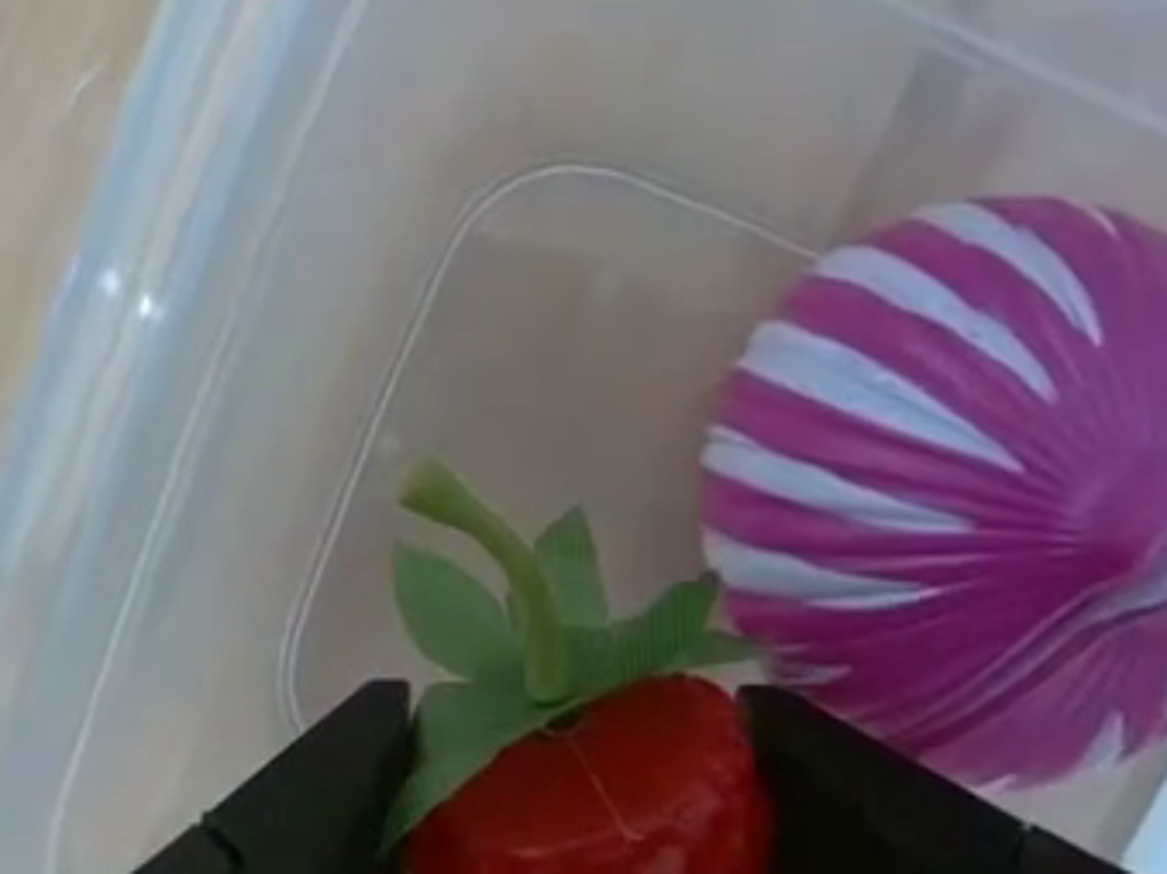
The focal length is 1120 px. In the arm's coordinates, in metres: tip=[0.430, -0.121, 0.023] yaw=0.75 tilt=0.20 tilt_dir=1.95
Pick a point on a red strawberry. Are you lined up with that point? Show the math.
Red strawberry: pixel (590, 841)
Spot straight below the gripper: (591, 745)
Gap right in the image ≈ -0.005 m
Gap up in the image ≈ 0.001 m
Image right, in the arm's axes = (cos(yaw), sin(yaw)) = (cos(0.75), sin(0.75)) = (0.732, 0.682)
Image up, in the arm's axes = (-sin(yaw), cos(yaw)) = (-0.682, 0.732)
Move = gap right × image right + gap up × image up = -0.005 × (0.732, 0.682) + 0.001 × (-0.682, 0.732) = (-0.004, -0.003) m
Target = tip + move = (0.430, -0.121) + (-0.004, -0.003) = (0.426, -0.124) m
Length of the move = √((-0.004)² + (-0.003)²) = 0.005 m
Lined up (within 0.02 m)? 0.005 < 0.02, so yes
